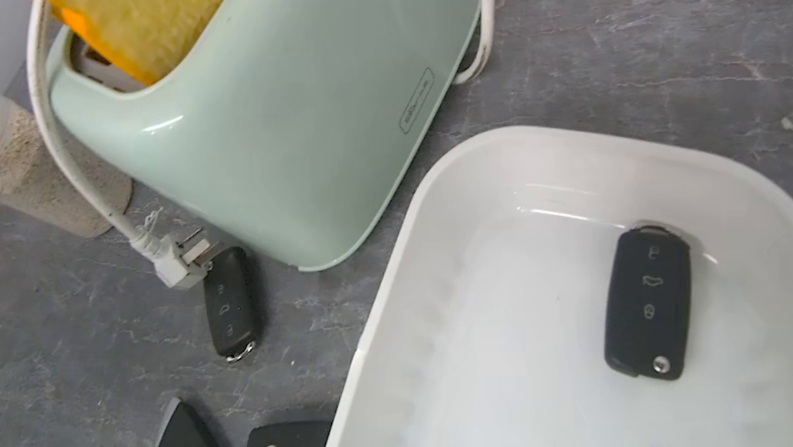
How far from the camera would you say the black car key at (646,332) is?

Roughly 23.3 centimetres.

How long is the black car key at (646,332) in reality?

That's around 6.6 centimetres.

